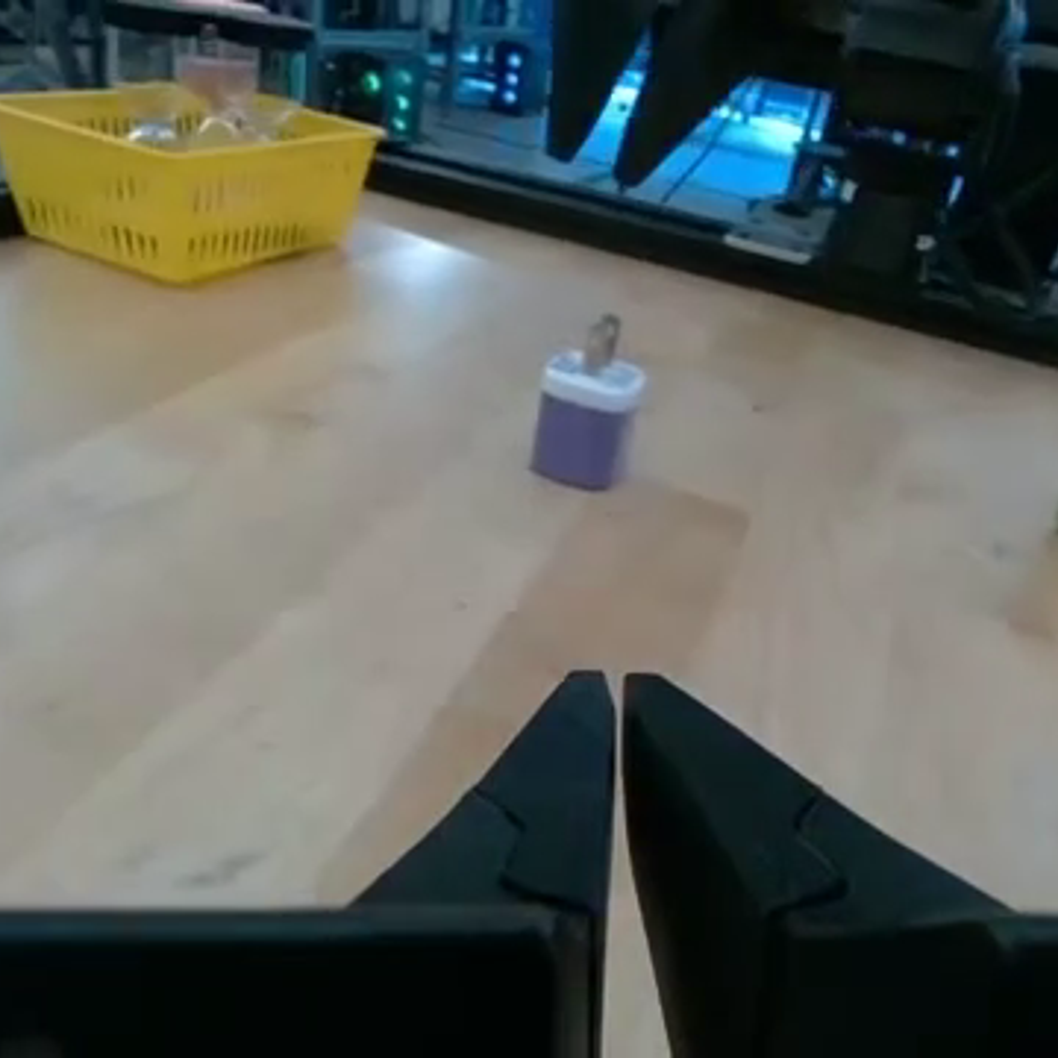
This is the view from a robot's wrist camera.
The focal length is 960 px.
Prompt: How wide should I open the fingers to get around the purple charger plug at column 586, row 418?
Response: Approx. 0.030 metres

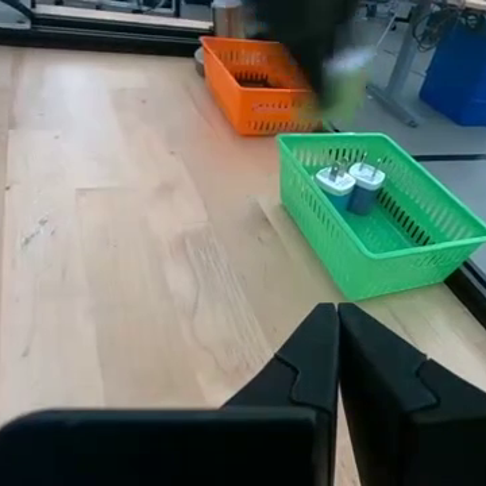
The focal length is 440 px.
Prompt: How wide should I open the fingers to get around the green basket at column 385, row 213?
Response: Approx. 0.160 metres

